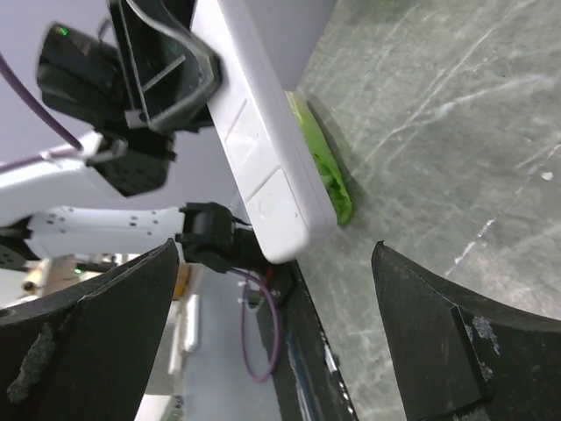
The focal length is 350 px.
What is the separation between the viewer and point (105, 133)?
311mm

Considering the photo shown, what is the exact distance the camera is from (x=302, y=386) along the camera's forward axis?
39.2 cm

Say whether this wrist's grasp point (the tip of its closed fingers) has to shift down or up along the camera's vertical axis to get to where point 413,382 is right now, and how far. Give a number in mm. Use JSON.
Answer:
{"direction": "down", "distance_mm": 34}

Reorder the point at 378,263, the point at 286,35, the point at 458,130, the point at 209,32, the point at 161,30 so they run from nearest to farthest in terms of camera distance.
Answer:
the point at 378,263, the point at 209,32, the point at 161,30, the point at 458,130, the point at 286,35

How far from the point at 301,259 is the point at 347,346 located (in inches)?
6.07

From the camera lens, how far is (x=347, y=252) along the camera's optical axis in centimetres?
39.5

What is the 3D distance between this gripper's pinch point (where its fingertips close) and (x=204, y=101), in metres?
0.091

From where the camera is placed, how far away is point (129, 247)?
1.538ft

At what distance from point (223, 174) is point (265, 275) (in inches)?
13.43

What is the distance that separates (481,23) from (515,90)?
0.091 meters

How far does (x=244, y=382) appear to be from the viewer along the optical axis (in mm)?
525

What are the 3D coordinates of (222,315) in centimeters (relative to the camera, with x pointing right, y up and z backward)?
(-13.1, -21.5, -69.5)

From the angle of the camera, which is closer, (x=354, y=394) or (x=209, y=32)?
(x=209, y=32)

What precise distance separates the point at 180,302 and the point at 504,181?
0.932m

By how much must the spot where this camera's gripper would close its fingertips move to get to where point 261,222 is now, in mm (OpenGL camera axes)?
(-7, 12, -15)

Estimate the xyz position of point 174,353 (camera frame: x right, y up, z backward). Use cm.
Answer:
(-27.5, -35.6, -84.1)

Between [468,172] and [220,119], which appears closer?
[220,119]

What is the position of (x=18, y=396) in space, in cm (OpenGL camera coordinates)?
(-5.0, -3.5, -6.4)

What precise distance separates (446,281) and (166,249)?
102mm

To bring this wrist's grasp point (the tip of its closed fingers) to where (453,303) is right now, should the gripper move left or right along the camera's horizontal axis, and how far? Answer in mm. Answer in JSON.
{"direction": "right", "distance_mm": 46}

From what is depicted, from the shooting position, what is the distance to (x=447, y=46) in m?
0.339

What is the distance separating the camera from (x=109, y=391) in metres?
0.092

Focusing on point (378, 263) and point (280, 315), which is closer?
point (378, 263)

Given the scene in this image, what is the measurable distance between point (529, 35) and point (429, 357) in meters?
0.289

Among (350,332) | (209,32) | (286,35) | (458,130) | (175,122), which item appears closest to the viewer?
(209,32)

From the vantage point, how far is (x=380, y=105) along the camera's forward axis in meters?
0.412

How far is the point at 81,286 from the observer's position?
97 mm
